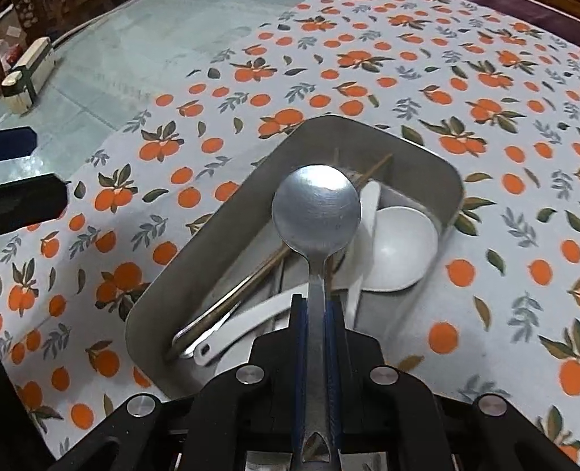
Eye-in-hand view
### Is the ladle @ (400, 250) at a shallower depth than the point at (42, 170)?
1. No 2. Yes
2.

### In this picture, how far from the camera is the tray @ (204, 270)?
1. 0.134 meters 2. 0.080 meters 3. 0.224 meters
3.

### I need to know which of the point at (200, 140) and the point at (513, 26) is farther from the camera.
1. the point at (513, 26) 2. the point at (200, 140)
1.

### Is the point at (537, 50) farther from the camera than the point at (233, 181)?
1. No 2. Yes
2.

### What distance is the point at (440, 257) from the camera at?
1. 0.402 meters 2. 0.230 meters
2.

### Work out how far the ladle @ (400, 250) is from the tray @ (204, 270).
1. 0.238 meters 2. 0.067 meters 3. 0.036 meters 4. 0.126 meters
4.

